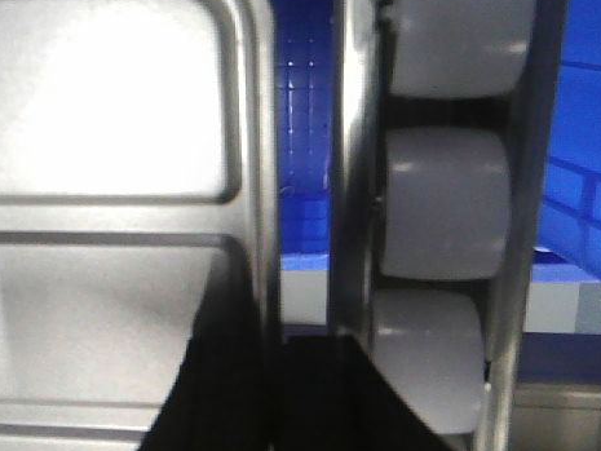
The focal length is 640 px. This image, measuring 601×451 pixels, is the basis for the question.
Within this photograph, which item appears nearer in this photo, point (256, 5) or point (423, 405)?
point (256, 5)

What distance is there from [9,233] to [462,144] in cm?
8.7

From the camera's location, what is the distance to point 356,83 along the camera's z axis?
0.123 m

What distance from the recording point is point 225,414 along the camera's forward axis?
86 millimetres

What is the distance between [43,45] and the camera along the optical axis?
0.338 feet

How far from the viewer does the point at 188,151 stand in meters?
0.108

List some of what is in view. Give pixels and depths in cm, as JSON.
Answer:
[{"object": "tray", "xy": [44, 106], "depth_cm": 10.7}]

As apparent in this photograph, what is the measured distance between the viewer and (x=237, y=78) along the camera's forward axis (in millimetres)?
101

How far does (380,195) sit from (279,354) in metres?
0.042

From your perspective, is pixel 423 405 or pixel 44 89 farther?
pixel 423 405

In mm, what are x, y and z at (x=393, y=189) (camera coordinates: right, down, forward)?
(18, -7, 123)

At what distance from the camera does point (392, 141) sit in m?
0.124

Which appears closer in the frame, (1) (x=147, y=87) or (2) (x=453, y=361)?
(1) (x=147, y=87)

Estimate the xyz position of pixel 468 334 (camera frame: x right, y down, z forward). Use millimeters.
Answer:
(35, 23, 136)

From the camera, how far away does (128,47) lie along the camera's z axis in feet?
0.336

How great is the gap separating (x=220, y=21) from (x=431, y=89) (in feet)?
0.138

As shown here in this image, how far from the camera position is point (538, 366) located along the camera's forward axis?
0.189 m
